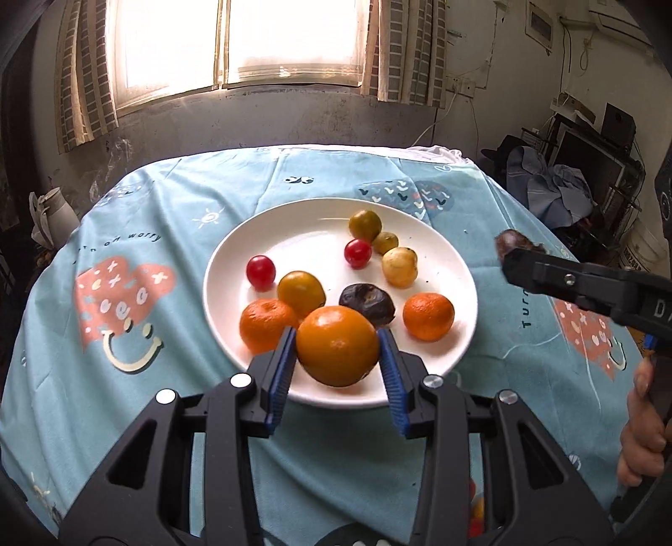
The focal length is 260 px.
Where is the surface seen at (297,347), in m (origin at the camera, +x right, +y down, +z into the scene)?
(-0.017, 0.035, 0.108)

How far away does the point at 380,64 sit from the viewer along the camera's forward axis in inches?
25.36

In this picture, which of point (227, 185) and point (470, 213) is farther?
point (227, 185)

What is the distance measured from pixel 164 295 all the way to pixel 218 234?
0.348ft

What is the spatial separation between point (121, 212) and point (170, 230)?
0.191 metres

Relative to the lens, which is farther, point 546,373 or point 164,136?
point 164,136

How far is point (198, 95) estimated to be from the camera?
728mm

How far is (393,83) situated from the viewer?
0.685 meters

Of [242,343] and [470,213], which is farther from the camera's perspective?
[470,213]

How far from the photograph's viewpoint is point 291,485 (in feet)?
0.406

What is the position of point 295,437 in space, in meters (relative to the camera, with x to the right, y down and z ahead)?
(-0.028, 0.119, 0.149)

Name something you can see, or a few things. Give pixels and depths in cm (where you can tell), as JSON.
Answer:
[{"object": "white jug", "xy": [55, 214]}, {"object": "blue patterned tablecloth", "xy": [168, 202], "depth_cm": 32.9}, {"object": "dark wrinkled fruit", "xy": [368, 303], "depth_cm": 21.0}, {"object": "white plate", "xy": [303, 235], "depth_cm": 30.3}]

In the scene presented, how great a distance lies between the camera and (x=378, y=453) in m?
0.145

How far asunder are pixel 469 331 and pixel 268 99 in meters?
1.010

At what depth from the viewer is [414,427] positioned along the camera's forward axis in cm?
6.4

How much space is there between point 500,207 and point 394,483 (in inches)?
17.67

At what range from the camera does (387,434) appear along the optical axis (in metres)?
0.156

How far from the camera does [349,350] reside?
10.1 centimetres
